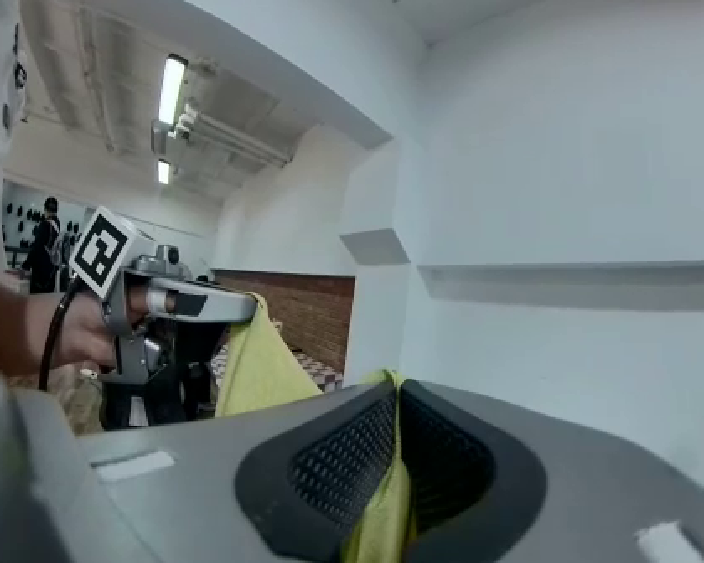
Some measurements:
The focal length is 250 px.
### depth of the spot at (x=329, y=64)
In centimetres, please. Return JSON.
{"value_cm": 92.9}

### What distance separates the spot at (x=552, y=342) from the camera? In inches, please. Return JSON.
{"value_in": 31.0}

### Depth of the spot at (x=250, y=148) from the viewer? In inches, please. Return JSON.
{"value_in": 108.6}

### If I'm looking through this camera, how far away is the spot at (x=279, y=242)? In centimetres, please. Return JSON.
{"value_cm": 270.0}

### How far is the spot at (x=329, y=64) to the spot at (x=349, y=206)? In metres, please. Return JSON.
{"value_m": 0.728}

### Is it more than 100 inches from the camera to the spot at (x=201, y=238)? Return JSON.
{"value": true}

